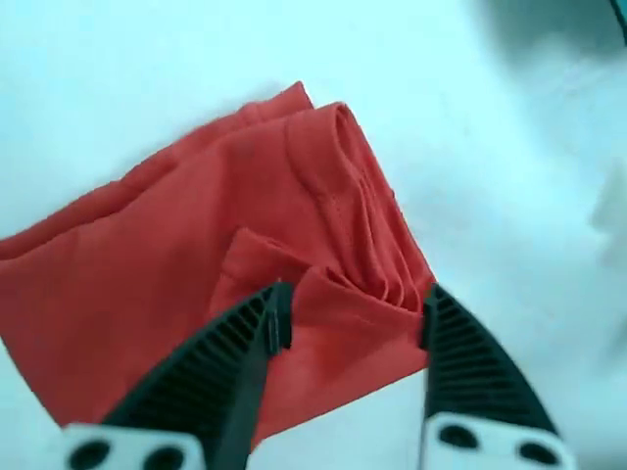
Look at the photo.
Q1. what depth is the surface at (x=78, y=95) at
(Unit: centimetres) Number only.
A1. 19.1

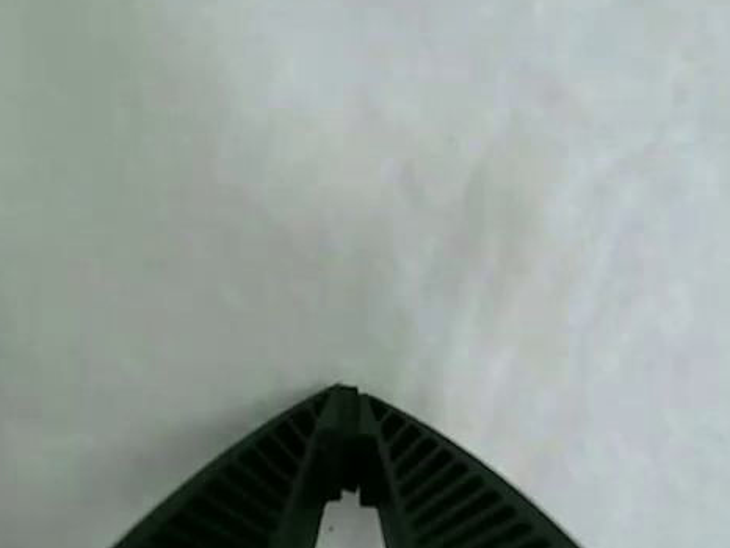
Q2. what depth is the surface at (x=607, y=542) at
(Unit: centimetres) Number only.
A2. 13.9

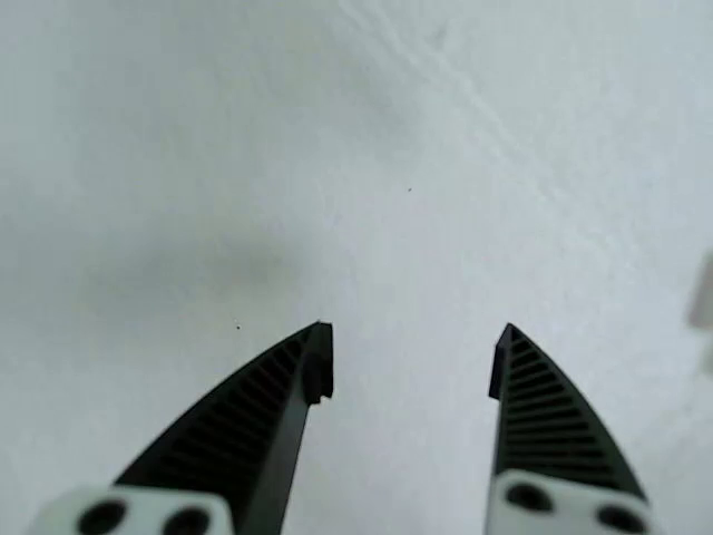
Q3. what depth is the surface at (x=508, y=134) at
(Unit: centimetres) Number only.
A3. 17.7

